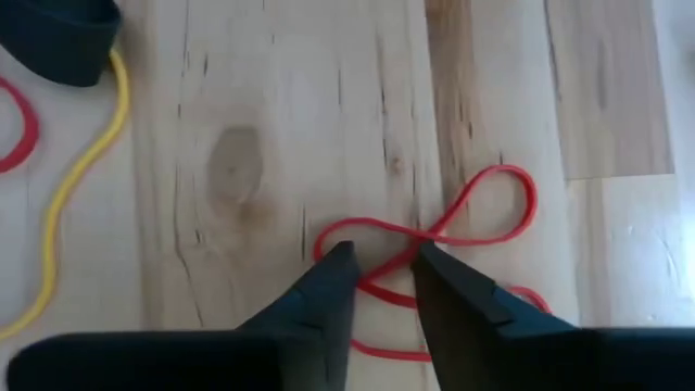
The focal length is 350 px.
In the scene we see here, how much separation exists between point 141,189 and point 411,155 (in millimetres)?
79

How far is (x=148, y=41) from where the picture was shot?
101 millimetres

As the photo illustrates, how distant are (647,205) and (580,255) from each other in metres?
0.030

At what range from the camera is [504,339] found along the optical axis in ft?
0.177

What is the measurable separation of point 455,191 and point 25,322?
0.412ft

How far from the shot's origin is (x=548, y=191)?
4.43 inches

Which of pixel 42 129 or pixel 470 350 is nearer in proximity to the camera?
pixel 470 350

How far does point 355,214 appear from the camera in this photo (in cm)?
10.5

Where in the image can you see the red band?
[477, 217]

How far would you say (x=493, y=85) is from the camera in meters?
0.112

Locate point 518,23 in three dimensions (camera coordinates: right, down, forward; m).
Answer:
(0.054, -0.056, 0.114)

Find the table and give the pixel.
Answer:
(272, 129)

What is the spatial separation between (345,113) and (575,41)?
0.081 metres

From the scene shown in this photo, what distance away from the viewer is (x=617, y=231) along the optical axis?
4.50 inches

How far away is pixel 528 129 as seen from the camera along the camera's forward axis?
11.3 centimetres

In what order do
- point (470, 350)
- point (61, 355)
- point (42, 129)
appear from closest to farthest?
point (61, 355) → point (470, 350) → point (42, 129)

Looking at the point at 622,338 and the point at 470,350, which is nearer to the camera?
the point at 622,338

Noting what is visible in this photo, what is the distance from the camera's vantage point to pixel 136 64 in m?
0.100

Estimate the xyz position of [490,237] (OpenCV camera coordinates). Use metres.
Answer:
(0.042, 0.013, 0.109)
